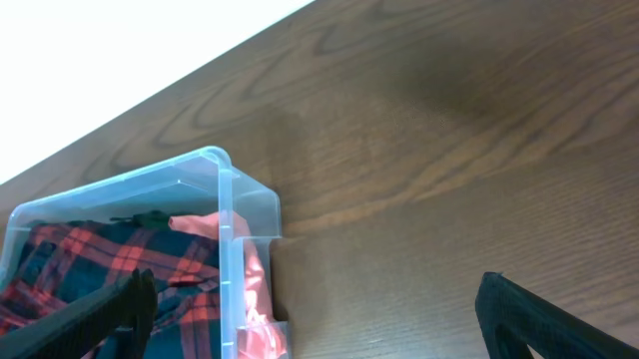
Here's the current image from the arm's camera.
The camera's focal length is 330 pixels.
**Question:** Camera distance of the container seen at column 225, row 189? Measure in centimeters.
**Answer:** 32 cm

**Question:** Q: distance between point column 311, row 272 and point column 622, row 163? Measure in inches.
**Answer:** 13 in

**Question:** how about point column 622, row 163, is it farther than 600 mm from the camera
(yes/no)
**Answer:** no

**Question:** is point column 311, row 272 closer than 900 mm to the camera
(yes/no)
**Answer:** yes

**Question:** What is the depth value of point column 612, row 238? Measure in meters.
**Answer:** 0.29 m

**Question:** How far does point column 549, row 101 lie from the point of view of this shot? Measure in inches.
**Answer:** 13 in

